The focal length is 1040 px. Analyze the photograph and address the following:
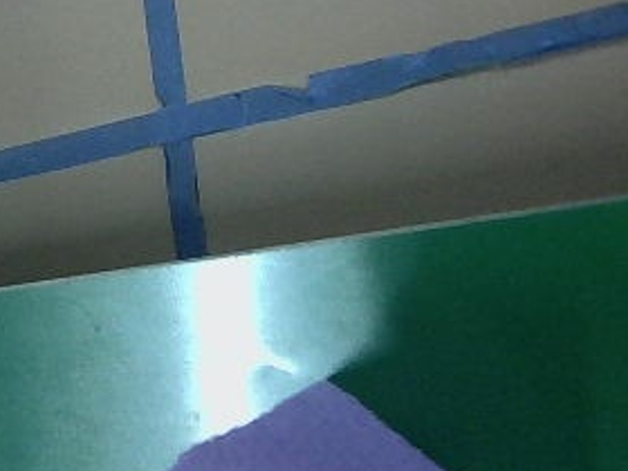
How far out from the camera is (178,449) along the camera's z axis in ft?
0.71

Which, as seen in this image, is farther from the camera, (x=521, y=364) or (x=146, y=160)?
(x=146, y=160)

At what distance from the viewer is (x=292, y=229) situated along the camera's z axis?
279 millimetres

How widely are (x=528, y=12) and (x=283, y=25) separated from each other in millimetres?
64

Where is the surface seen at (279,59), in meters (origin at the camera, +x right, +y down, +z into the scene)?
(-0.009, -0.048, 0.279)

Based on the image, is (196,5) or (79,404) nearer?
(79,404)

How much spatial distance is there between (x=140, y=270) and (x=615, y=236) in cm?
9.4

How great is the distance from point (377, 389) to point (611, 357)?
0.04m

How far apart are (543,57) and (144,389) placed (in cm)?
12.2

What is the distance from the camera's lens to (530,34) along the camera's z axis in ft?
0.83

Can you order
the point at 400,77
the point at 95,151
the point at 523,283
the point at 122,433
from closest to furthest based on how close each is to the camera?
the point at 523,283 < the point at 122,433 < the point at 400,77 < the point at 95,151

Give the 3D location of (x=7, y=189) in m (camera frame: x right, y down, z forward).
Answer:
(-0.096, -0.014, 0.317)

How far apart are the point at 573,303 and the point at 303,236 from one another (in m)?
0.10

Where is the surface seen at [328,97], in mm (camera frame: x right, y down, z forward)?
(4, -36, 274)

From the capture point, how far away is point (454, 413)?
19.3 cm

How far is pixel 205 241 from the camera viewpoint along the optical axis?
28.9cm

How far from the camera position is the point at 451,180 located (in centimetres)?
26.2

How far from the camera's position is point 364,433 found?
18.9cm

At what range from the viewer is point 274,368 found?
206 mm

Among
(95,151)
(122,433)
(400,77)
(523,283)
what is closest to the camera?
(523,283)

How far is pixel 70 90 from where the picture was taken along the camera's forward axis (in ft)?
1.01

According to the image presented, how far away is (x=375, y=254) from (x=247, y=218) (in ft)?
0.30

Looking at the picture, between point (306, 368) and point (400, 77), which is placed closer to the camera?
point (306, 368)
